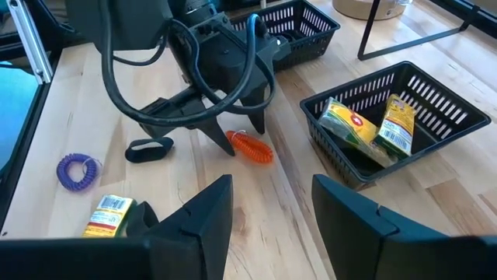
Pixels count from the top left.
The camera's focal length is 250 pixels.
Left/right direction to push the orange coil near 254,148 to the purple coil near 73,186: left.
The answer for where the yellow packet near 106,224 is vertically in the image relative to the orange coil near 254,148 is down.
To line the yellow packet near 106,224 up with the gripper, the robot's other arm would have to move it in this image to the right.
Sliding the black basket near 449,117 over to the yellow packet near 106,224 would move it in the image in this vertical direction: down.
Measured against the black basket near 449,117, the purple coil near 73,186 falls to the left in the image.
